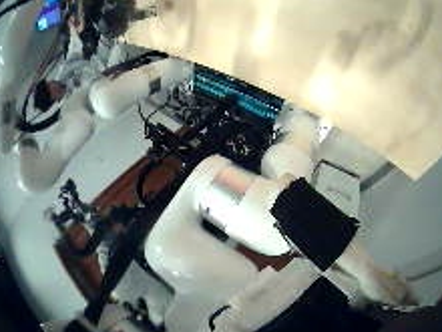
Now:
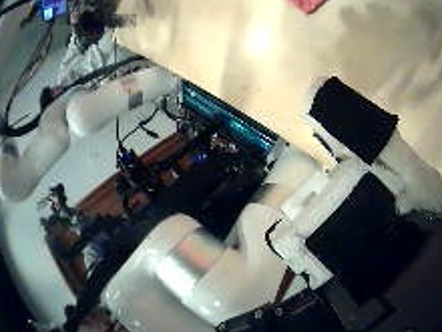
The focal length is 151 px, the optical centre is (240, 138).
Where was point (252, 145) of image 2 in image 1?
[259, 120]
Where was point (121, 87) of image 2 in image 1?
[142, 73]
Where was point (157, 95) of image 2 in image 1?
[172, 81]
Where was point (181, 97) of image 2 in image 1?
[192, 85]
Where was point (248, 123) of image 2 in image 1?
[256, 98]
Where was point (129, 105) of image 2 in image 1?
[150, 89]
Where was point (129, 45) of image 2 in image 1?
[140, 42]
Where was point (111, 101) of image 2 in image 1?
[134, 85]
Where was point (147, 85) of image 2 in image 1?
[165, 71]
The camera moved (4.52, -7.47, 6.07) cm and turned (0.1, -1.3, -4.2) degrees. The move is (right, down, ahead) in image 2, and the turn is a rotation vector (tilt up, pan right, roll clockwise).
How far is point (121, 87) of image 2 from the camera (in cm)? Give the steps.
Same point in image 1: (142, 73)
Lens distortion: too large to triangulate
Estimated depth ≈ 30.8 cm
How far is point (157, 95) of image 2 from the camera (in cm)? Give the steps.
Same point in image 1: (172, 81)
Lens distortion: too large to triangulate
Estimated depth ≈ 40.1 cm
